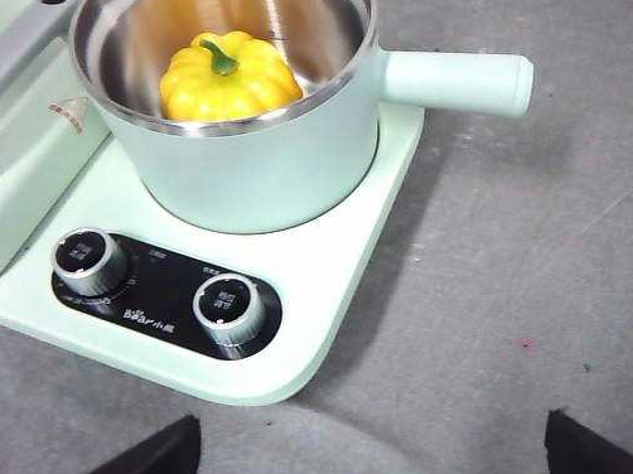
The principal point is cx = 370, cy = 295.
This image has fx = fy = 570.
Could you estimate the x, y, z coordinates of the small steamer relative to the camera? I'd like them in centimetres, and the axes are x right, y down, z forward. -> (-5.2, -7.1, 27.1)
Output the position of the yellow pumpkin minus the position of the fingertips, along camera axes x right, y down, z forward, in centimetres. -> (-7.9, -15.2, 19.8)
